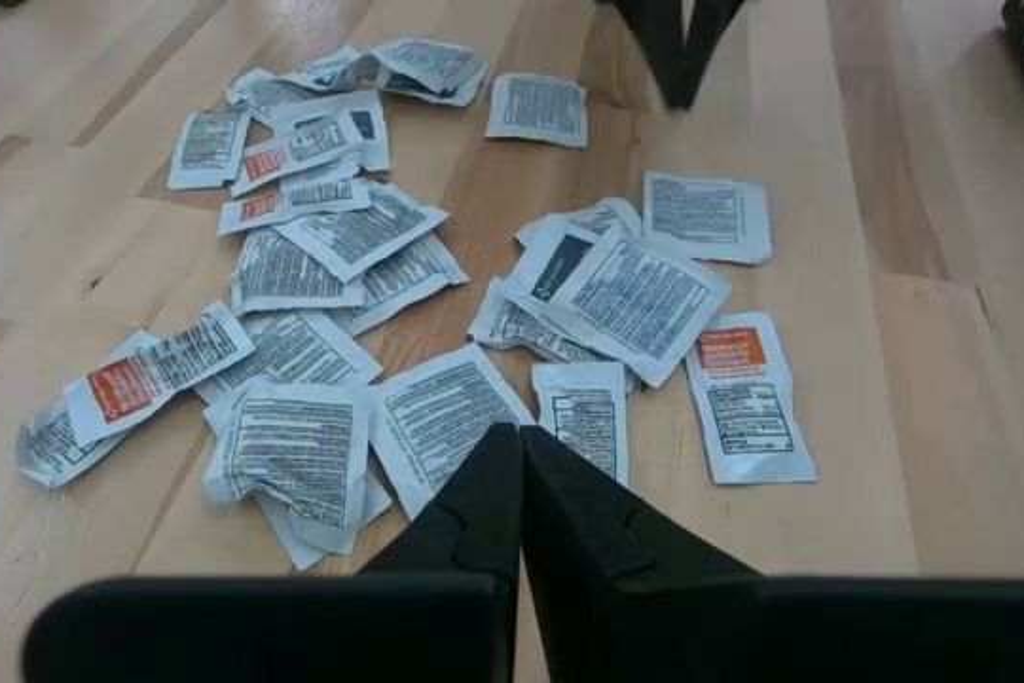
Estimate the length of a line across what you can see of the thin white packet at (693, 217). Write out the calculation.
Actual size ≈ 5.1 cm
Endpoints: (645, 212), (769, 225)
Size in the image = √((769 − 645)² + (225 − 212)²) = 125 px
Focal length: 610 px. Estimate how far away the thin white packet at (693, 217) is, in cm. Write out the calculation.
Distance = focal length × actual size / size in the image = 610 × 5.1 / 125 = 24.9 cm
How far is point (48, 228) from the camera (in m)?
0.26
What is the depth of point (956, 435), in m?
0.20
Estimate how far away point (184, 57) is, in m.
0.34
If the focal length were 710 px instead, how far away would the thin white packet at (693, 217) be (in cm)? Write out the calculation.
Distance = focal length × actual size / size in the image = 710 × 5.1 / 125 = 29.0 cm
